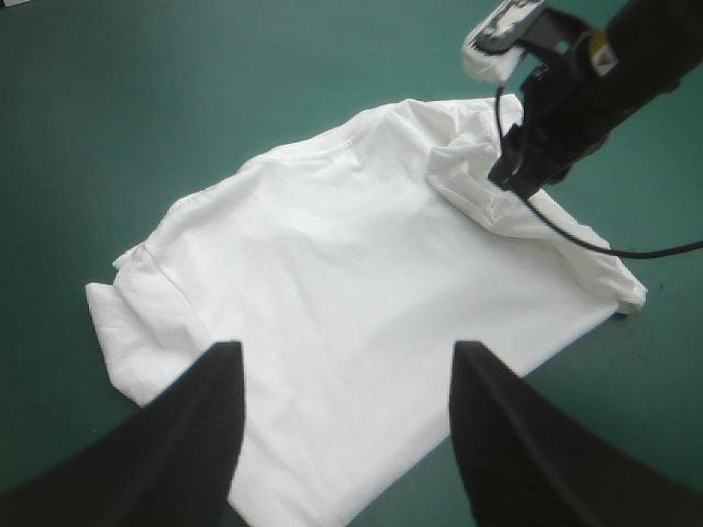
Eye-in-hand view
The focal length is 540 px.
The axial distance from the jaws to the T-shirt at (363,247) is thirty-five centimetres.
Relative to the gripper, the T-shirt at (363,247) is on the right.
